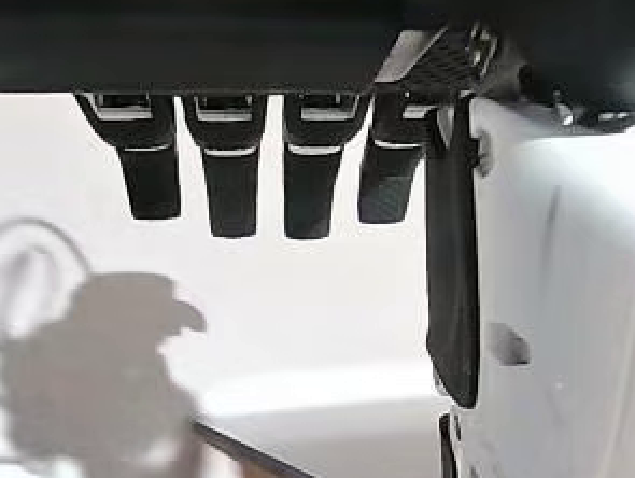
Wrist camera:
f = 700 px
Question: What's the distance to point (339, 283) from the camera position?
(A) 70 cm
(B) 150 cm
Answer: (A)

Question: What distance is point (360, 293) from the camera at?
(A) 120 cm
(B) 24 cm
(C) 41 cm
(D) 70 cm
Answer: (D)

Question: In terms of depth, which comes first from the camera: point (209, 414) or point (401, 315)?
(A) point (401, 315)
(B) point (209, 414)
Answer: (B)

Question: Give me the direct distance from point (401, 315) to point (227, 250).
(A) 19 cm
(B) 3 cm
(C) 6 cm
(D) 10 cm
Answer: (A)

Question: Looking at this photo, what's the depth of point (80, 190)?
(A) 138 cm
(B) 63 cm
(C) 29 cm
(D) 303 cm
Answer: (B)

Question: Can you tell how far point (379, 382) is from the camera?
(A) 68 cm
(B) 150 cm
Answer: (A)

